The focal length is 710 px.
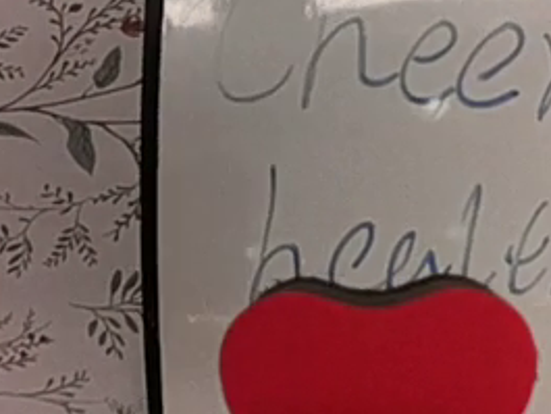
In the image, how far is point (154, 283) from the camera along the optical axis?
251 millimetres

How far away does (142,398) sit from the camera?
348 mm

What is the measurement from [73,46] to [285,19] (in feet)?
0.810

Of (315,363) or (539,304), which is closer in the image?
(315,363)

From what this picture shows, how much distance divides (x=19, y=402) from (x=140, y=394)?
63mm

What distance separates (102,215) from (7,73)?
4.47 inches

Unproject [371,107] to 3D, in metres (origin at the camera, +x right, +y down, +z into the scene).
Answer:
(0.032, -0.033, 0.231)

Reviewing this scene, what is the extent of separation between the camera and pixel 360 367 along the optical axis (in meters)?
0.085

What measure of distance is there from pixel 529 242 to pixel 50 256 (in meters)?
0.246

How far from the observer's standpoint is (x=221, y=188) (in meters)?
0.239

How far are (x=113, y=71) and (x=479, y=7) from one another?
10.32 inches

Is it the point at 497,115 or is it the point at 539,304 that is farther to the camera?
the point at 539,304

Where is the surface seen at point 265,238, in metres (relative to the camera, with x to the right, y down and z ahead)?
(-0.004, 0.011, 0.246)

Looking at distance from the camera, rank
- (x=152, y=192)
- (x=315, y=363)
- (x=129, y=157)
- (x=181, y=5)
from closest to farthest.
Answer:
1. (x=315, y=363)
2. (x=181, y=5)
3. (x=152, y=192)
4. (x=129, y=157)

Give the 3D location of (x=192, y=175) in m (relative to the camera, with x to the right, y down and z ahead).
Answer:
(-0.028, -0.010, 0.237)

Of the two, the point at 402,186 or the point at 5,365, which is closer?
the point at 402,186

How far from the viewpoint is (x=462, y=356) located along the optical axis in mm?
83

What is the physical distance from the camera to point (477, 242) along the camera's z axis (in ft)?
0.820

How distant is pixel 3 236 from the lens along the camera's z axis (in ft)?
1.226

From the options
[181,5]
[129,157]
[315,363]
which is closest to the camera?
[315,363]

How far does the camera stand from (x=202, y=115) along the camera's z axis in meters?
0.230

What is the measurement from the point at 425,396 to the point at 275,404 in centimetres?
1.8

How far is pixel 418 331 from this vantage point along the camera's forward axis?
8.3 cm
